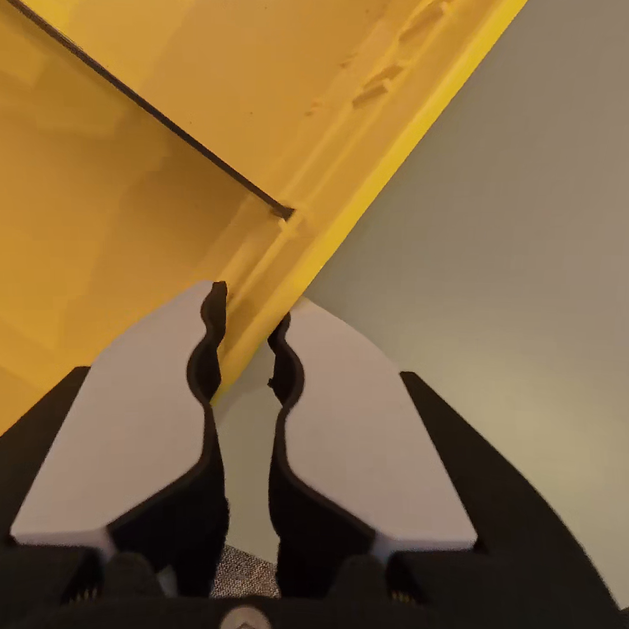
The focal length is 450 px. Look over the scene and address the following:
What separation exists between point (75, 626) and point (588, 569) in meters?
0.07

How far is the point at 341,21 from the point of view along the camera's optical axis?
0.19 metres

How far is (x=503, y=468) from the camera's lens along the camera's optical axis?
7.9 cm

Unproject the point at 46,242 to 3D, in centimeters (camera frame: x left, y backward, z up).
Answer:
(11.7, -17.9, 3.1)

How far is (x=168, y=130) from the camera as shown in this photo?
0.18 m

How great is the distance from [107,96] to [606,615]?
0.675 ft

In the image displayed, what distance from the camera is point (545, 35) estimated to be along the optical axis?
0.709 ft

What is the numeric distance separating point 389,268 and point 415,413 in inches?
5.75

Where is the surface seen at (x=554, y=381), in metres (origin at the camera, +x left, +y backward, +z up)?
(-0.125, -0.265, -0.036)

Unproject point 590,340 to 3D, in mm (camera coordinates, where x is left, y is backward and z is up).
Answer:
(-140, -263, -14)

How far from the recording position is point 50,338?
0.19 meters

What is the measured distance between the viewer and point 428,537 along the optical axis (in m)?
0.07

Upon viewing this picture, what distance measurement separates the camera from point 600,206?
24.4cm

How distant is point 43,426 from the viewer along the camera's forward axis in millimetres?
72

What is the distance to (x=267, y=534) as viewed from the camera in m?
0.25
